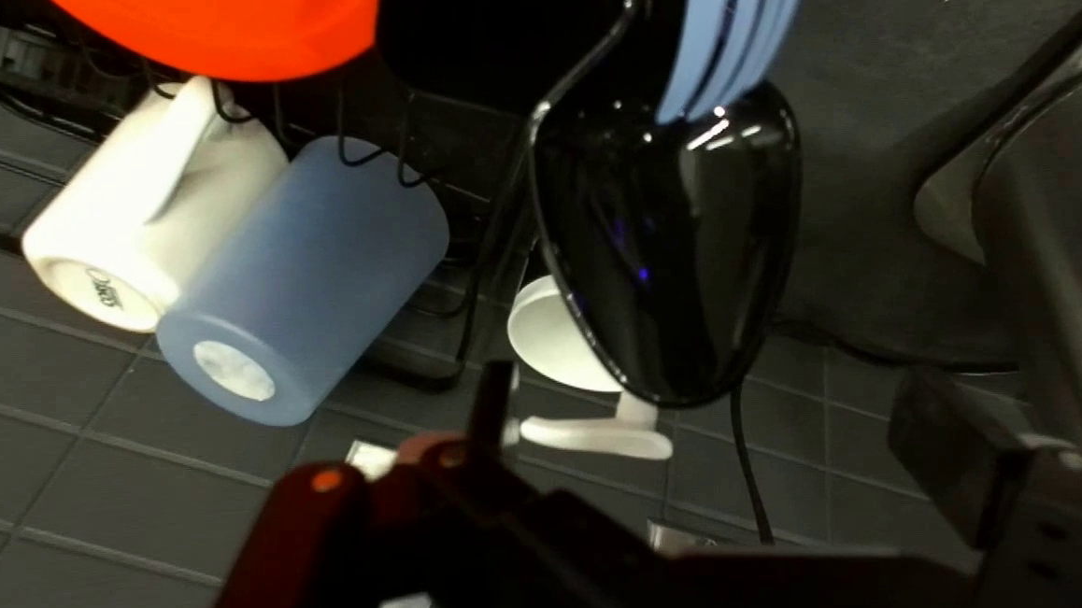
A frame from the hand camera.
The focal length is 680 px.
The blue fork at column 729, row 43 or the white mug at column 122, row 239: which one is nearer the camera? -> The blue fork
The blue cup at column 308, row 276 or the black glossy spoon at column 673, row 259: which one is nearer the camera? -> The black glossy spoon
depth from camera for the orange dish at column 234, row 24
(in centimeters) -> 24.6 centimeters
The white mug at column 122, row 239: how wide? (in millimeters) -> 68 millimeters
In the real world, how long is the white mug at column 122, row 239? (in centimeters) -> 11.6 centimeters
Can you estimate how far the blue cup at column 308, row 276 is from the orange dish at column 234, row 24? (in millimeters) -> 100 millimeters
